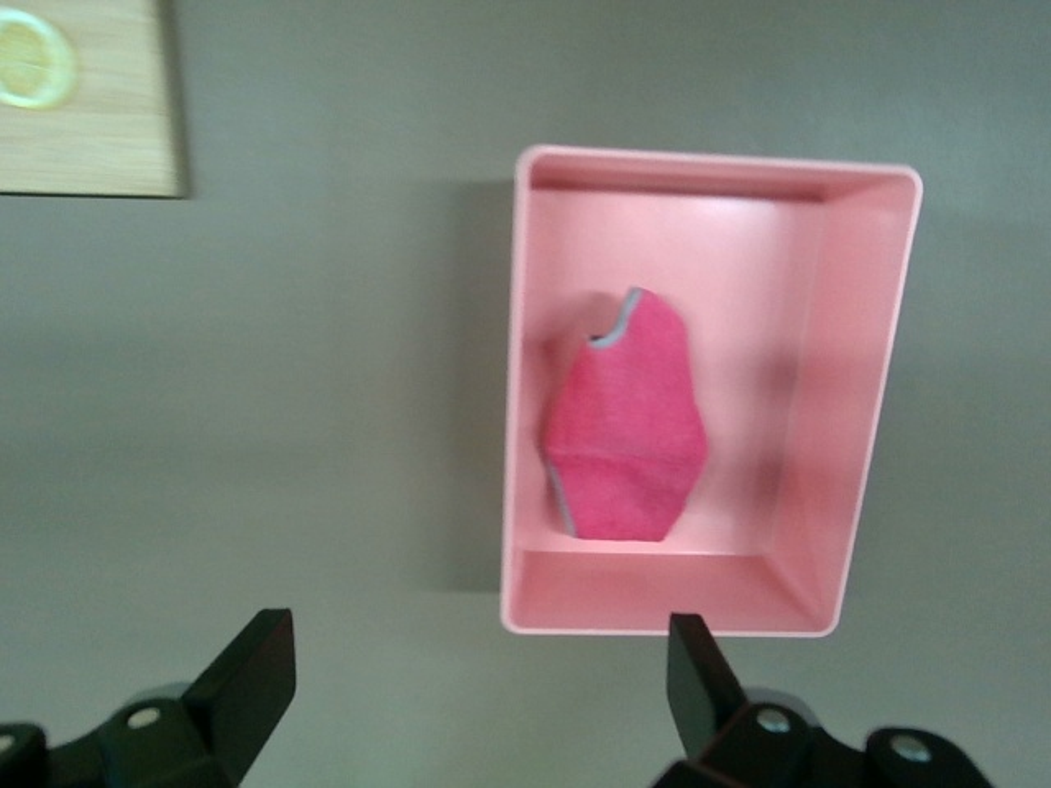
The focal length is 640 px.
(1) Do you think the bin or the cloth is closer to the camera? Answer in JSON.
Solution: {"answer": "bin"}
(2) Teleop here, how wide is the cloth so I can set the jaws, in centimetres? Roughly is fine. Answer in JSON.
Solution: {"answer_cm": 12}
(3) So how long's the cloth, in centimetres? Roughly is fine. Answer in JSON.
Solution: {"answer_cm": 19}
